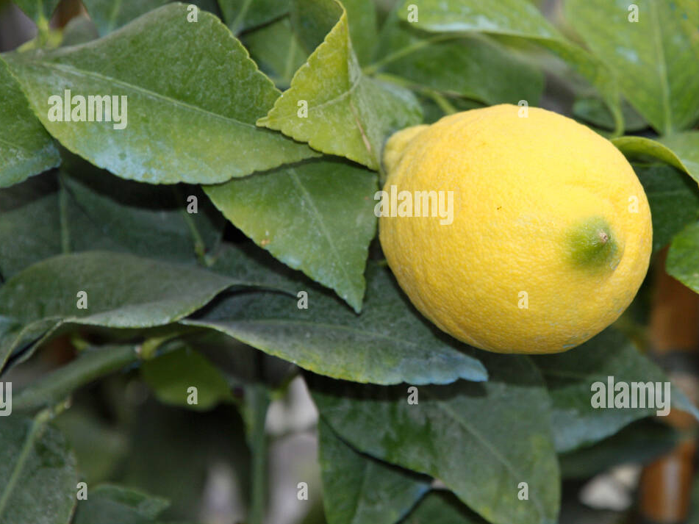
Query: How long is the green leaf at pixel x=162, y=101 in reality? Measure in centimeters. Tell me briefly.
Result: close to 8.7 centimetres
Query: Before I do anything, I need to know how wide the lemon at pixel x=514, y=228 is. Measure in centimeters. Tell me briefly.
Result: I'd put it at 6.4 centimetres.
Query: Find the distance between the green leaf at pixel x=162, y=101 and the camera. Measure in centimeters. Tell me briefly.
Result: I'd estimate 36.3 centimetres.
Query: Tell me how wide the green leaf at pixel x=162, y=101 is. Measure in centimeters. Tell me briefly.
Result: Best guess: 5.0 centimetres.
